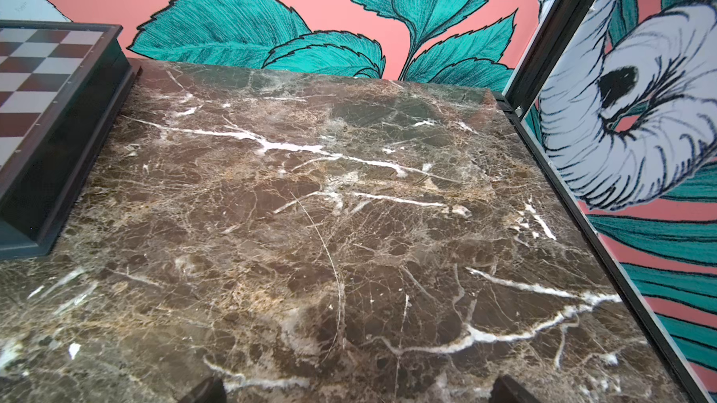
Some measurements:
the chessboard at [56, 72] up/down from approach axis (gripper frame): 103 millimetres up
end effector to the chessboard at [56, 72] axial: 189 millimetres
lateral gap to the chessboard at [56, 72]: 250 millimetres left
